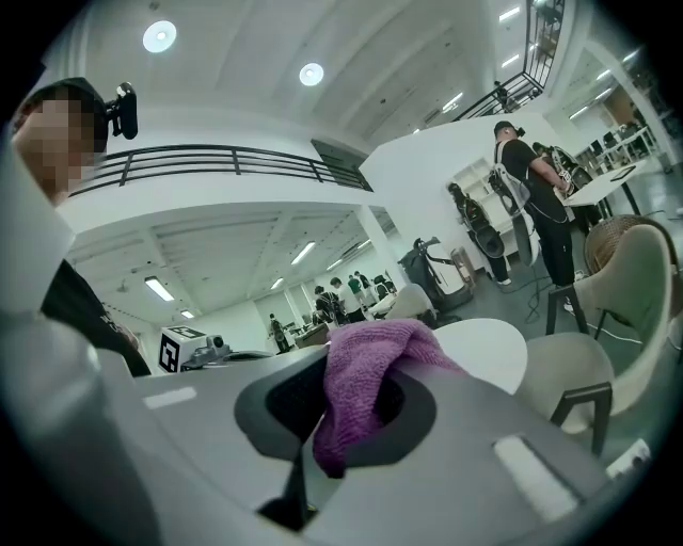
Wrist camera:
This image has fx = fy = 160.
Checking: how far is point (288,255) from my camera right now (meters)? Maybe 4.602 meters.
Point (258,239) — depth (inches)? 120.8 inches from the camera.
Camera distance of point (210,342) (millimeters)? Roughly 190 millimeters from the viewpoint.
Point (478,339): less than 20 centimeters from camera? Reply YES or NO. NO.
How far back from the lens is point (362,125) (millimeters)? Around 4865 millimeters.
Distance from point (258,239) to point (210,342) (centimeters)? It's about 330.7 centimeters.
